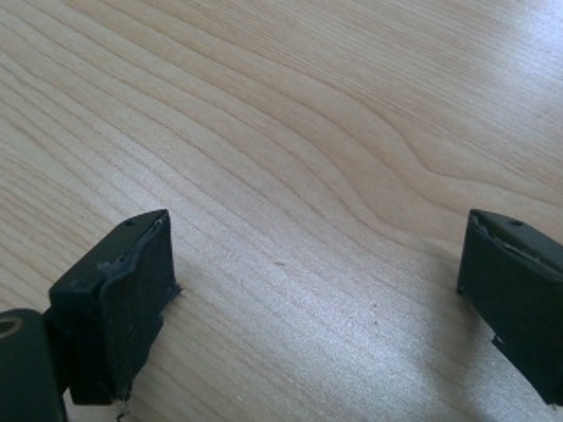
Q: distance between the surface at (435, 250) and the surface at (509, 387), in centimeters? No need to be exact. I'd say 4 centimeters.
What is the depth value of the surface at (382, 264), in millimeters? Roughly 107 millimeters.
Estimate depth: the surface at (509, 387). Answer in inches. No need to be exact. Maybe 4 inches.
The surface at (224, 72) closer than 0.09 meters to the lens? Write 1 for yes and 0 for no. 0
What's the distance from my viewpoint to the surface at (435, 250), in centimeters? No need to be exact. The camera is 11 centimeters from the surface at (435, 250).
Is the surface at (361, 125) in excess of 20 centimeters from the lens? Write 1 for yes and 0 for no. 0
